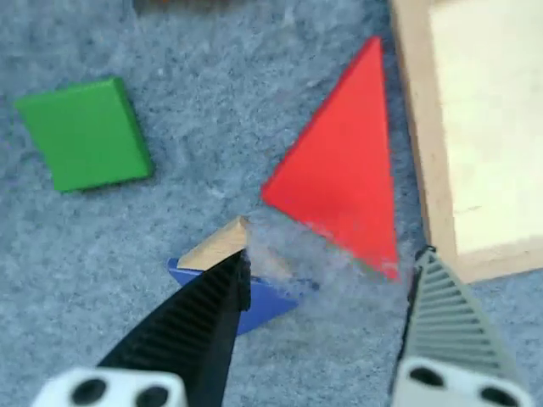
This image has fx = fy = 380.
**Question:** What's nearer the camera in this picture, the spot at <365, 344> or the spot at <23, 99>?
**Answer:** Comparing how far the spot at <365, 344> and the spot at <23, 99> are from the camera, the nearer is the spot at <23, 99>.

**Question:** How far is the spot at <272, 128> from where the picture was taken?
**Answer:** The estimated depth of the spot at <272, 128> from the camera is 139 mm.

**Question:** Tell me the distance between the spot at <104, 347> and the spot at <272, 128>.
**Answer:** In the real scene, the spot at <104, 347> and the spot at <272, 128> are separated by 135 mm, point to point.

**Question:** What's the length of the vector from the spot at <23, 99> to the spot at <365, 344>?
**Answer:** The 3D distance between the spot at <23, 99> and the spot at <365, 344> comes to 173 mm.

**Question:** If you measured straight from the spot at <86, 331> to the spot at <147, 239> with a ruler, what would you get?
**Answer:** The spot at <147, 239> lies at a distance from the spot at <86, 331> of about 62 mm.

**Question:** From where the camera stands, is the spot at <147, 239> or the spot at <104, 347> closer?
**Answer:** For the spot at <147, 239> versus the spot at <104, 347>, closer to the camera is the spot at <147, 239>.

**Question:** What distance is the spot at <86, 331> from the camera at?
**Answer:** The distance between the lens and the spot at <86, 331> is 182 mm.

